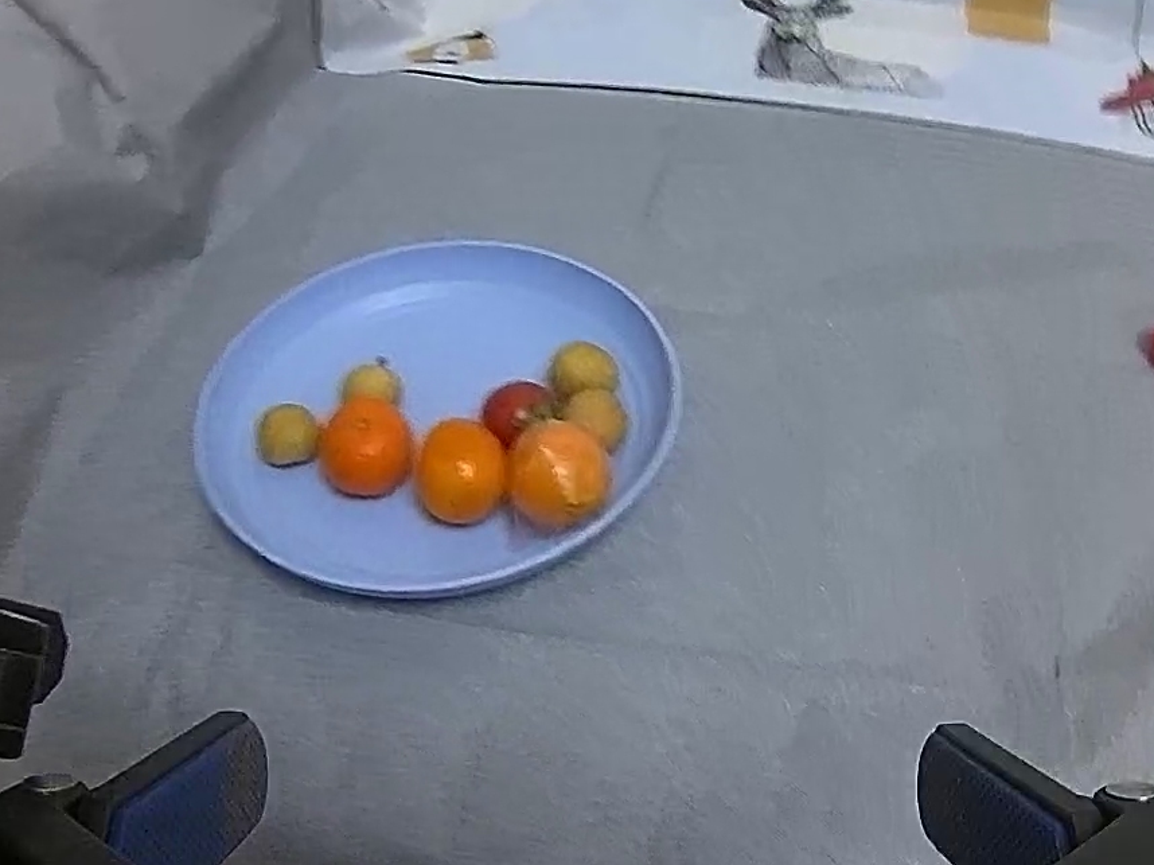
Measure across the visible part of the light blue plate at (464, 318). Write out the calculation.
Real size ≈ 19.5 cm
Edge pixels: (193, 438), (680, 401)
Size in the image = √((680 - 193)² + (438 - 401)²) = 488 px
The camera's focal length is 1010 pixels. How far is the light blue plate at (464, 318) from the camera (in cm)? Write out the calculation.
Distance from the camera = focal length × real size / size in the image = 1010 × 19.5 / 488 = 40.4 cm
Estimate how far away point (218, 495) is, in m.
0.366
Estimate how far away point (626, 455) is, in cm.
38.5
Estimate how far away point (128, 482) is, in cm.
40.4
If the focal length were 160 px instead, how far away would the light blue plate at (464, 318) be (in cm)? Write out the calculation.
Distance from the camera = focal length × real size / size in the image = 160 × 19.5 / 488 = 6.4 cm
